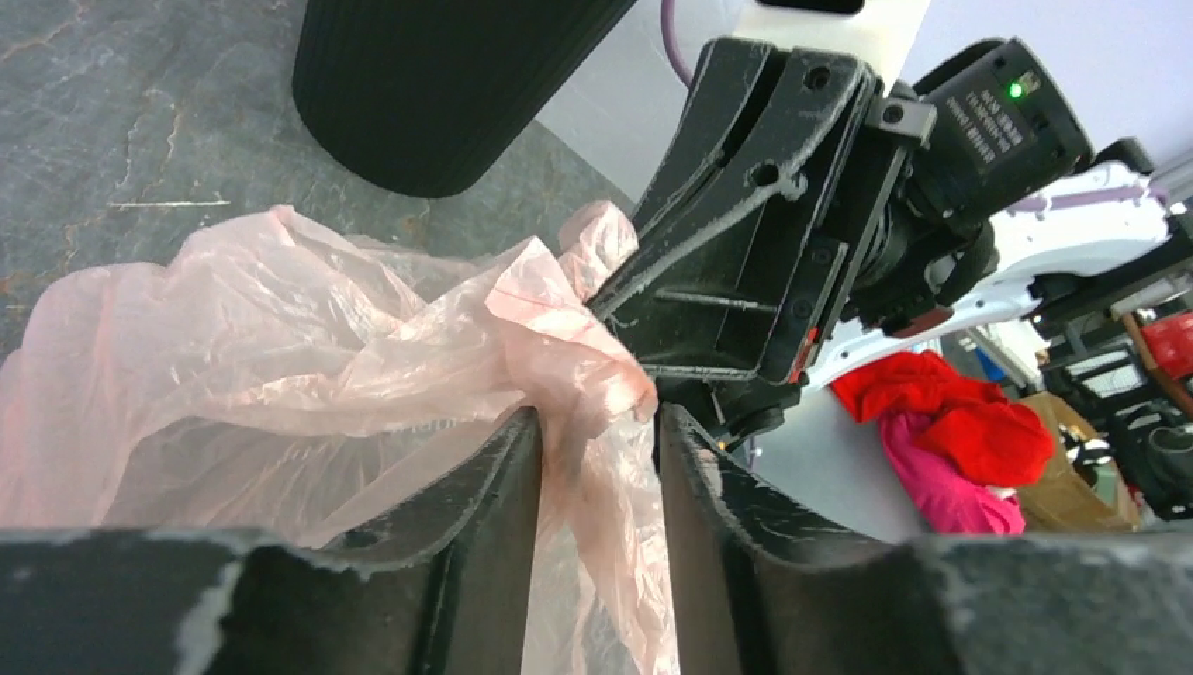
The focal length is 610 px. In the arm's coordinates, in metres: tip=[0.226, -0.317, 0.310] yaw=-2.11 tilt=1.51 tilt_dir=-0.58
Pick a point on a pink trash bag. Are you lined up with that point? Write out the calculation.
Pink trash bag: pixel (370, 386)
Where the gripper would land if it went straight down: (598, 415)
Offset right in the picture: about -0.048 m
Offset up in the picture: about 0.013 m
Picture right, in the arm's axes = (cos(yaw), sin(yaw)) = (cos(-2.11), sin(-2.11)) = (-0.513, -0.858)
Picture up, in the arm's axes = (-sin(yaw), cos(yaw)) = (0.858, -0.513)
Move = offset right * picture right + offset up * picture up = -0.048 * (-0.513, -0.858) + 0.013 * (0.858, -0.513) = (0.036, 0.035) m
Target = tip + move = (0.226, -0.317) + (0.036, 0.035) = (0.262, -0.282) m
Length of the move = sqrt(0.036^2 + 0.035^2) = 0.050 m
Lined up (within 0.02 m)? 0.050 >= 0.02, so no
